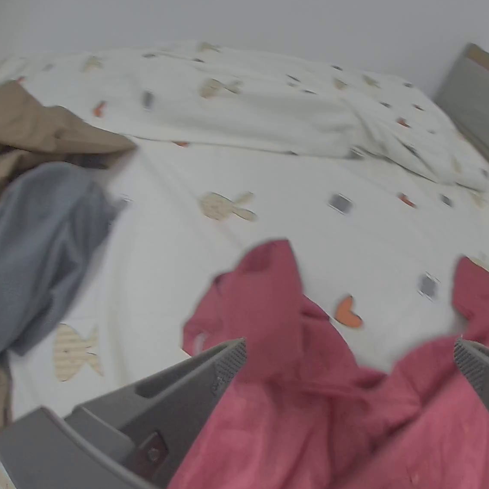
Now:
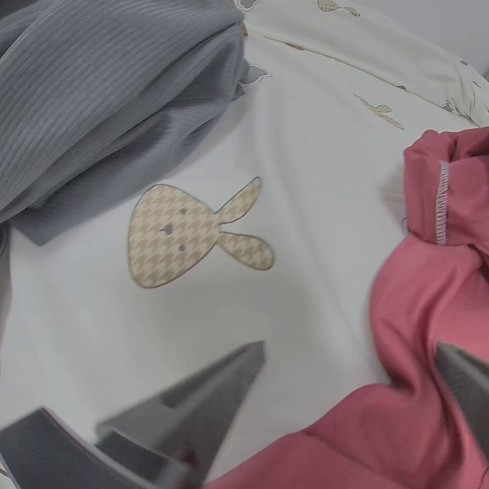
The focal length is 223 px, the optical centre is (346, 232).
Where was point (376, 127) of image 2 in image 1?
[211, 236]
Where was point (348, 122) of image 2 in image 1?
[180, 242]
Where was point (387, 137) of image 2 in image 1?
[220, 244]
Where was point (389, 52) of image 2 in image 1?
[273, 119]
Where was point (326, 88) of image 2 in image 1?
[179, 200]
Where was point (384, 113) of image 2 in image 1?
[239, 206]
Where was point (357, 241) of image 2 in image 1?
[154, 359]
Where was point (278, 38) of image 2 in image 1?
[167, 137]
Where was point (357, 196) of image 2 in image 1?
[163, 321]
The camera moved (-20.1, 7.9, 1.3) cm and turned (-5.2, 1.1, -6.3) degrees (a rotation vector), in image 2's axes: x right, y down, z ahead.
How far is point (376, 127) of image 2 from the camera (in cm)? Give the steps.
Match in image 1: (211, 236)
Lens distortion: too large to triangulate
Depth by eye ≈ 22.9 cm
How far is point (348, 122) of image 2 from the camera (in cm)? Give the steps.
Match in image 1: (180, 242)
Lens distortion: too large to triangulate
Depth by eye ≈ 20.9 cm
